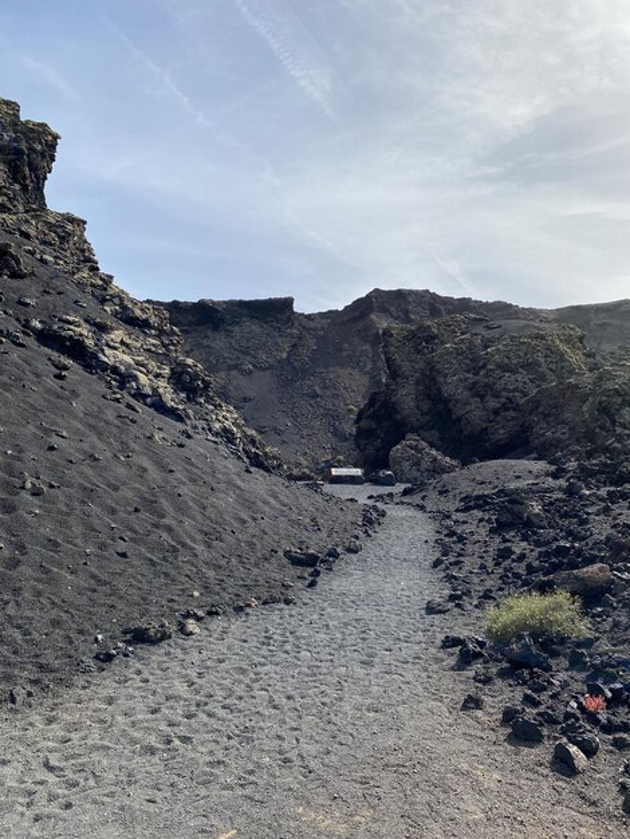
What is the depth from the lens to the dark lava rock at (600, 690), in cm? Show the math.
Edges: (586, 685), (612, 696)
Actual size across the line of sight ≈ 39.0 cm
Size in the image = √((612 - 586)² + (696 - 685)²) = 28 px
Focal length ≈ 660 px
Depth = focal length × actual size / size in the image = 660 × 39.0 / 28 = 919.3 cm
